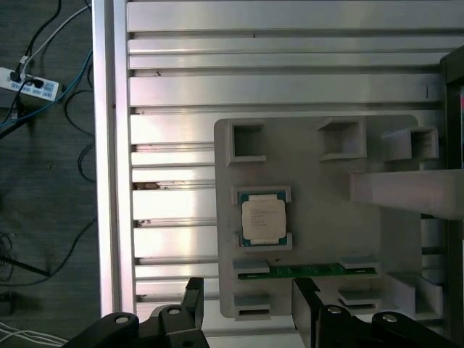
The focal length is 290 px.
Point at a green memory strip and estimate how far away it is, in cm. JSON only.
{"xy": [278, 272], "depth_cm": 29.0}
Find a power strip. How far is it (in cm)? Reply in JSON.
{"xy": [51, 90], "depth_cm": 110.5}
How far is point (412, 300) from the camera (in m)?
0.265
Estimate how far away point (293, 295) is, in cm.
14.2
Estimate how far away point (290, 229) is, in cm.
30.0
